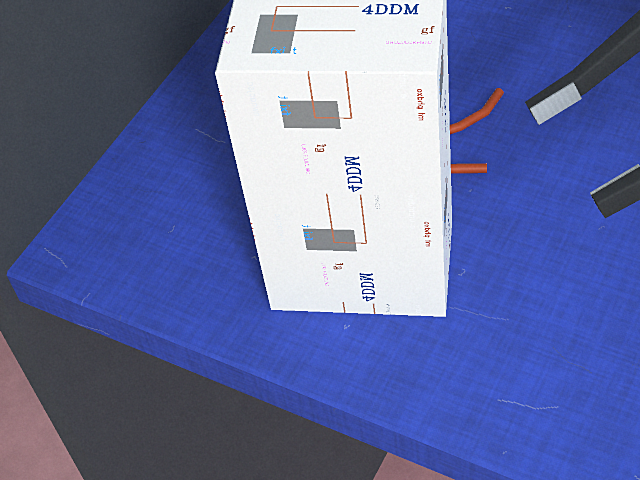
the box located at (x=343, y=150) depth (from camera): 54.3 centimetres.
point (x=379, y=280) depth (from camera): 61.9 centimetres.
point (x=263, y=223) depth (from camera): 59.3 centimetres.
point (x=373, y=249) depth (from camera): 59.9 centimetres.
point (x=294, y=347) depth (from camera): 63.6 centimetres.
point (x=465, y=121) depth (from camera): 72.2 centimetres.
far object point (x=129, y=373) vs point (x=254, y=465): Point (x=254, y=465).
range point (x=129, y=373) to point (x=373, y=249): 33.0 centimetres.
